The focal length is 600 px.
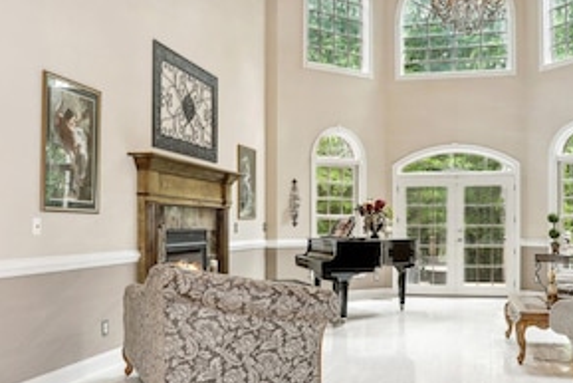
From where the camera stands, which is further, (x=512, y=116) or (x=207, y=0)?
(x=512, y=116)

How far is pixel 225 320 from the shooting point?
10.1 ft

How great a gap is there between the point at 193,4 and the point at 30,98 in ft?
8.98

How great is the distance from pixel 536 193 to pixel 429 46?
2744mm

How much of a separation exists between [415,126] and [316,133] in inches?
63.3

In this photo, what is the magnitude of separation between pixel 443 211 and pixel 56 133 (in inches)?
245

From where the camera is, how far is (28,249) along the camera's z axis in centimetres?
392

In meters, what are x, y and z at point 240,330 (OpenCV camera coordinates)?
(-0.23, 0.73, 3.10)

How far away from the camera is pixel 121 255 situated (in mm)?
4835

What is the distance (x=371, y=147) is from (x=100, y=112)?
5147 mm

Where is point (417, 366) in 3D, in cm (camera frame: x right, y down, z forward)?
(103, 136, 456)

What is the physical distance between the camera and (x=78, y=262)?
4326mm

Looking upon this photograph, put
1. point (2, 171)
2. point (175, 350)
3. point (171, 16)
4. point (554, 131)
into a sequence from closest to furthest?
point (175, 350), point (2, 171), point (171, 16), point (554, 131)

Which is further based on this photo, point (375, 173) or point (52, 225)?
point (375, 173)

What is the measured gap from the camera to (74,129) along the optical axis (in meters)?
4.36

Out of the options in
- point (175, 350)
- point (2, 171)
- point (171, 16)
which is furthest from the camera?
point (171, 16)

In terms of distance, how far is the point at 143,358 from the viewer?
3.53 meters

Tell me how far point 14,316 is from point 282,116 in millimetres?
5266

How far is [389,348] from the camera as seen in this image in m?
5.23

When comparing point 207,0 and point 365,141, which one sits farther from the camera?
point 365,141

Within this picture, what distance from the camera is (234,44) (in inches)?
291

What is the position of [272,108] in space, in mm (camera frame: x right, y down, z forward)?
(-170, -1124, 8385)

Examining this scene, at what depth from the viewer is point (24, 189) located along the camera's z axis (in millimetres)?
3899
